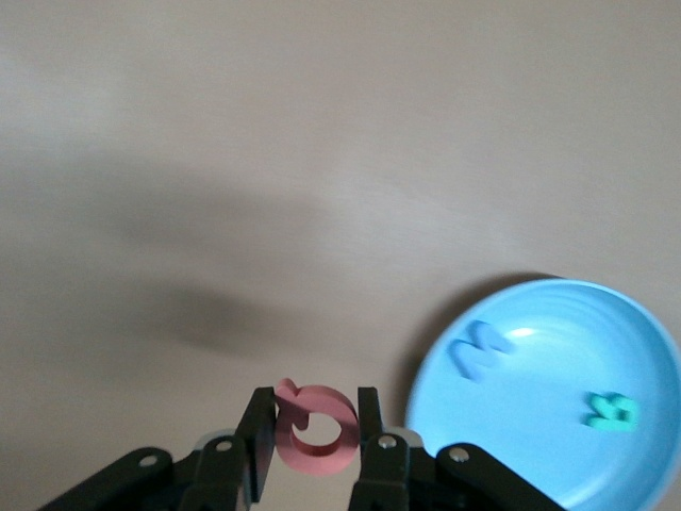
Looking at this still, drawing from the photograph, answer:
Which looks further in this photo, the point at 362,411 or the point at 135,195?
the point at 135,195

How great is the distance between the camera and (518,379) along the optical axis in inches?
11.54

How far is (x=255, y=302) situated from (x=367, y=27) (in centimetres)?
19.4

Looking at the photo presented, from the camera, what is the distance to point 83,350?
266 millimetres

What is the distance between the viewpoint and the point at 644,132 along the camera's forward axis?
0.952 ft

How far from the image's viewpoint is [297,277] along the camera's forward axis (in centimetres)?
27.5

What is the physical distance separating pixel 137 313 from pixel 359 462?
0.184m

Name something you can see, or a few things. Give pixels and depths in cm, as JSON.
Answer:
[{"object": "round sky-blue plate", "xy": [552, 350], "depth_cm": 29.3}]

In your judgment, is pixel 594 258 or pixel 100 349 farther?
pixel 594 258

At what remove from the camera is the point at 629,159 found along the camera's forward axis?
0.291 meters

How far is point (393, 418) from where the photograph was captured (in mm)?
290

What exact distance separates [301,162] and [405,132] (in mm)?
72

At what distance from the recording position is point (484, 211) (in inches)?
11.17

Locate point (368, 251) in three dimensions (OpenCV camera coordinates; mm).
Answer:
(18, -4, 278)

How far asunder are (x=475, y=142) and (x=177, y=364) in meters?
0.250

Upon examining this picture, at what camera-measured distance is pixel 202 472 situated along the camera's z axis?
10.2 cm

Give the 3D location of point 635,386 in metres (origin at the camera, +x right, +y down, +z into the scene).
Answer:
(0.214, 0.095, 0.297)

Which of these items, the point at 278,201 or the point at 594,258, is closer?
the point at 278,201
